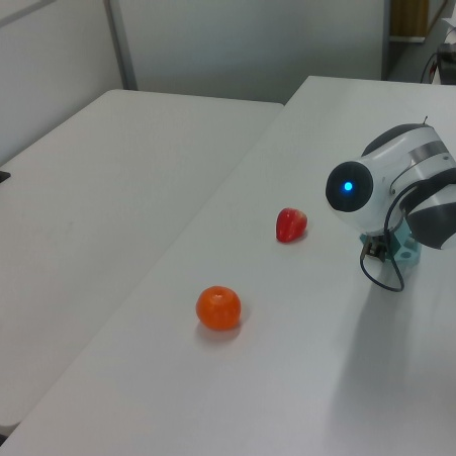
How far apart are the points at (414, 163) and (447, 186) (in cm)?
5.3
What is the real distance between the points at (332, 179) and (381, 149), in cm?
7.9
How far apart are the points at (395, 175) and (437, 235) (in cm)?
9.6
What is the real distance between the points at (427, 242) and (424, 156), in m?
0.11
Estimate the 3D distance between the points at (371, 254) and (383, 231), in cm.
11.4
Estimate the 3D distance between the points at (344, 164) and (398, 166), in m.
0.07
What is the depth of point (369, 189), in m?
0.80
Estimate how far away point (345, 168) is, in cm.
81.8
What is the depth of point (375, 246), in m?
1.04
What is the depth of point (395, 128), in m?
0.85
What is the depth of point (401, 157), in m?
0.82
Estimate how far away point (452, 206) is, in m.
0.79
